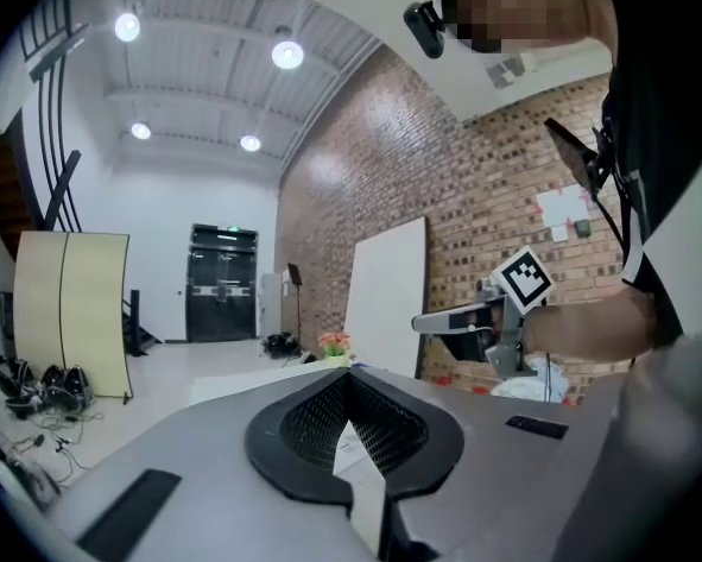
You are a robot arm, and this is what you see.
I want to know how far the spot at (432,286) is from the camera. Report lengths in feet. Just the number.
4.5
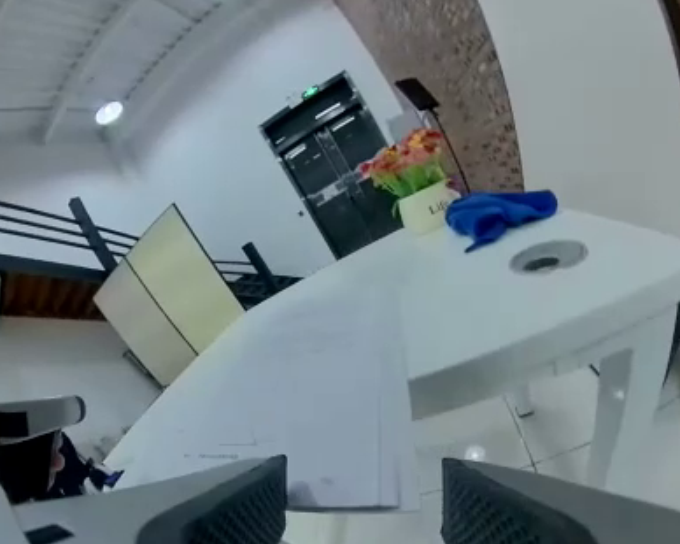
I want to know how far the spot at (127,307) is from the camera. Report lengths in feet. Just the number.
8.8
